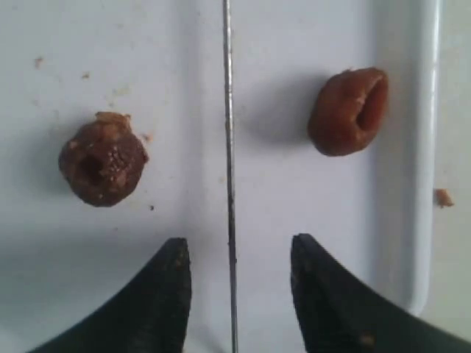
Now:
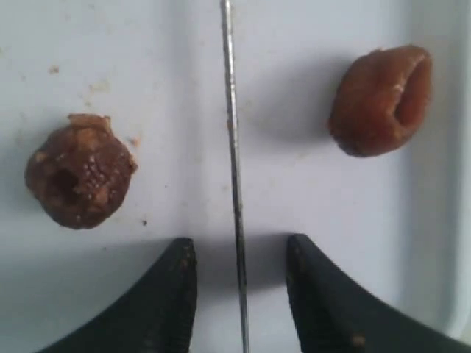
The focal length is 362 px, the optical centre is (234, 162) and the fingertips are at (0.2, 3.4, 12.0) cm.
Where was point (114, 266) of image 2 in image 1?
[125, 245]
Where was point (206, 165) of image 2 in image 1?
[206, 160]
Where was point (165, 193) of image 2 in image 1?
[170, 183]
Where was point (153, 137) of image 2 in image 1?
[163, 135]
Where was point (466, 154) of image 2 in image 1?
[420, 156]
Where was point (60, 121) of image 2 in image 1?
[88, 118]
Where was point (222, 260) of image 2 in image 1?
[216, 242]
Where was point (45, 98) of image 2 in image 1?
[76, 99]
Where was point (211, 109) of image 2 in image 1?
[212, 114]
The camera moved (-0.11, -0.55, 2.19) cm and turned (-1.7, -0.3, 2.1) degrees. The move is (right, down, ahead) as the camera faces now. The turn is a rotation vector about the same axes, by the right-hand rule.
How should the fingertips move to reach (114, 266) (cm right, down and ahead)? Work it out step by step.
In image 1: (125, 245)
Lens distortion: small
Without the rotation = (125, 245) rotated by (1.7, 0.3, -2.1) degrees = (131, 238)
Parallax in y = 238 - 266 = -28 px
Pixels from centre = 238 - 162 = 76 px
Depth = (focal length × move down - pixels from centre × move ahead) / parallax = (362 × (-0.55) - 76 × 2.19) / (-28) = (-199.1 - 166.44) / (-28) = -365.54 / (-28) = 13.1 cm
Right of the camera = (x - centre x) × depth / focal length = (114 - 234) × 13.1 / 362 = -4.3 cm
Down from the camera = (y - centre y) × depth / focal length = (266 - 162) × 13.1 / 362 = 3.8 cm
Offset = (right, down, depth) - fingertips = (-4.3, 3.8, 13.1) - (0.2, 3.4, 12.0) = (-4.5, 0.4, 1.1) cm
Between the fingers? maybe
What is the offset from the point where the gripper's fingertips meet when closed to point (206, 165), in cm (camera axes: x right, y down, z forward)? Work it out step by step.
In image 1: (206, 160)
Lens distortion: small
Without the rotation = (206, 160) rotated by (1.7, 0.3, -2.1) degrees = (208, 150)
Parallax in y = 150 - 165 = -15 px
Pixels from centre = 150 - 162 = -12 px
Depth = (focal length × move down - pixels from centre × move ahead) / parallax = (362 × (-0.55) - (-12) × 2.19) / (-15) = (-199.1 - (-26.28)) / (-15) = -172.82 / (-15) = 11.5 cm
Right of the camera = (x - centre x) × depth / focal length = (206 - 234) × 11.5 / 362 = -0.9 cm
Down from the camera = (y - centre y) × depth / focal length = (165 - 162) × 11.5 / 362 = 0.1 cm
Offset = (right, down, depth) - fingertips = (-0.9, 0.1, 11.5) - (0.2, 3.4, 12.0) = (-1.1, -3.3, -0.5) cm
Between the fingers? no
